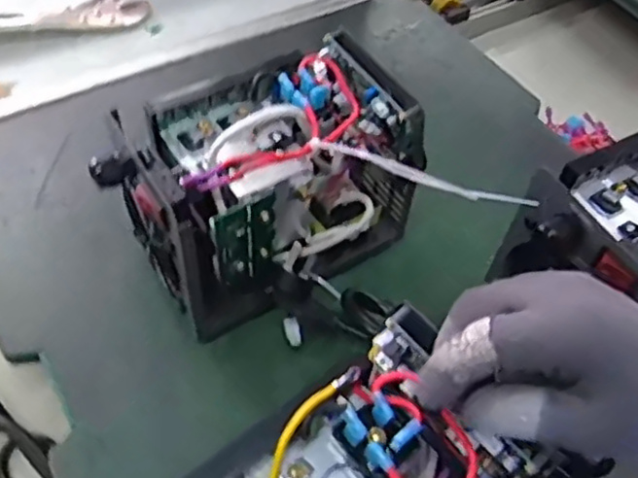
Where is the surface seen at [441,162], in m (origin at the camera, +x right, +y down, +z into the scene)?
(0.143, -0.089, 0.760)

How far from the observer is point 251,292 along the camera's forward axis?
0.510 metres

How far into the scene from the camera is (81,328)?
53.2 cm

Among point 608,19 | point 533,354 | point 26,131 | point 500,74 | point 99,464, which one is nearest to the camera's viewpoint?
point 533,354

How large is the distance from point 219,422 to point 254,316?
0.285ft

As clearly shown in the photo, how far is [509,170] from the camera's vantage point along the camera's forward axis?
732mm

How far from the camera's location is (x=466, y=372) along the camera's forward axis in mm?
281

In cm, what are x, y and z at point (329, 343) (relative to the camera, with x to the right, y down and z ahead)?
(0.8, 8.2, 50.7)

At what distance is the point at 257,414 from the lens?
0.499 m

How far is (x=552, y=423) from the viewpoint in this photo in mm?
283

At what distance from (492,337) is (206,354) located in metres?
0.301

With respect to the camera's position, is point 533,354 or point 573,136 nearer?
point 533,354

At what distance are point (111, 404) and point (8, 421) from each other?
0.340 feet

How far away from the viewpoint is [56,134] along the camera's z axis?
655 millimetres

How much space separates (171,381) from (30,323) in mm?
126

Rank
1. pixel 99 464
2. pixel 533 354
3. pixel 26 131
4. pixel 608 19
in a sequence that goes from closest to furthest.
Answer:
pixel 533 354
pixel 99 464
pixel 26 131
pixel 608 19

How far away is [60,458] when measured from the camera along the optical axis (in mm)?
464

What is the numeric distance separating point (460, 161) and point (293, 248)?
31.6cm

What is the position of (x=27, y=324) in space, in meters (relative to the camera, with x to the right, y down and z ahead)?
(-0.234, 0.069, 0.523)

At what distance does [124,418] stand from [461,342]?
0.306m

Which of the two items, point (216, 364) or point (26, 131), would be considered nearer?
point (216, 364)

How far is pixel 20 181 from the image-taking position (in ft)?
1.995

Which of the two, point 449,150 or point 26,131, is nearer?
point 26,131
